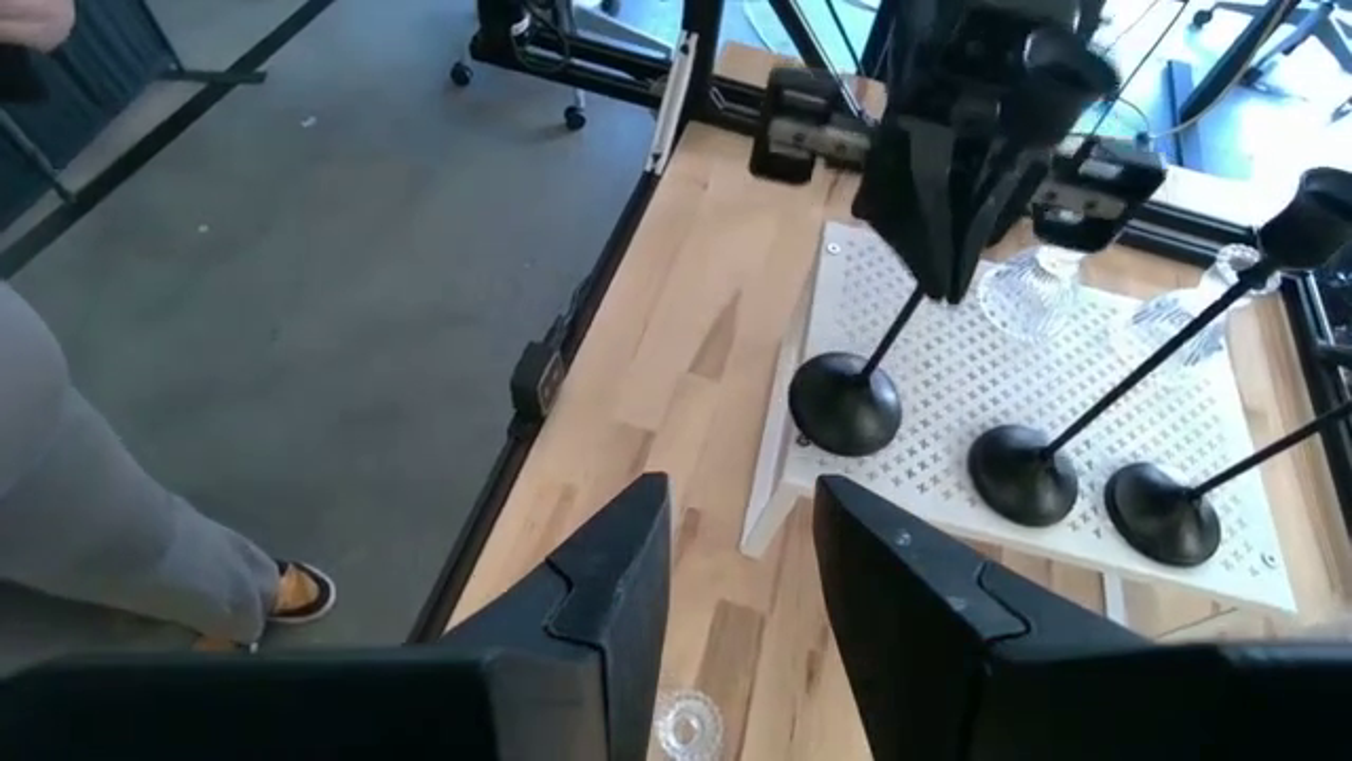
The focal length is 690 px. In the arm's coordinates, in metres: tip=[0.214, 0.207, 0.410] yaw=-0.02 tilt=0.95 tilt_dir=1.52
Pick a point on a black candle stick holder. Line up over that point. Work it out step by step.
Black candle stick holder: at (846, 402)
Spot straight below the gripper: (670, 760)
Gap right in the picture ≈ 0.095 m
Gap up in the picture ≈ 0.171 m
Picture right, in the arm's axes = (cos(yaw), sin(yaw)) = (cos(-0.02), sin(-0.02)) = (1.000, -0.020)
Picture up, in the arm's axes = (-sin(yaw), cos(yaw)) = (0.020, 1.000)
Move = gap right × picture right + gap up × picture up = 0.095 × (1.000, -0.020) + 0.171 × (0.020, 1.000) = (0.098, 0.169) m
Goal = tip + move = (0.214, 0.207) + (0.098, 0.169) = (0.312, 0.376) m
Distance to move = √(0.098² + 0.169²) = 0.195 m
Lined up to begin with (within 0.02 m)? 0.195 ≥ 0.02, so no
